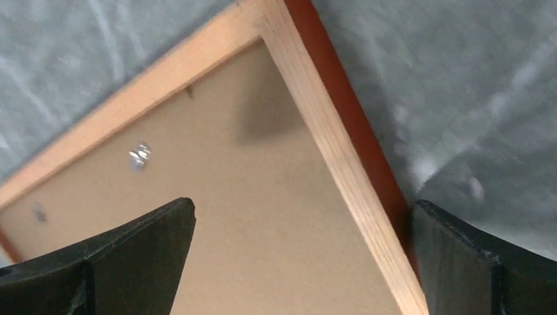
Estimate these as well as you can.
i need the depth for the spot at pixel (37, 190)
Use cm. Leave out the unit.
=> 32.2
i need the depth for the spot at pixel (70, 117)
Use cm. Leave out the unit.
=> 25.9
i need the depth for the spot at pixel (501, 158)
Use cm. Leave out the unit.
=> 12.1
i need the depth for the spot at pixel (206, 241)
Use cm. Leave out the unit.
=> 22.1
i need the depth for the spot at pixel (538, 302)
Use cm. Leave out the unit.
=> 5.9
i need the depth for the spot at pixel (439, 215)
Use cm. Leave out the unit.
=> 11.5
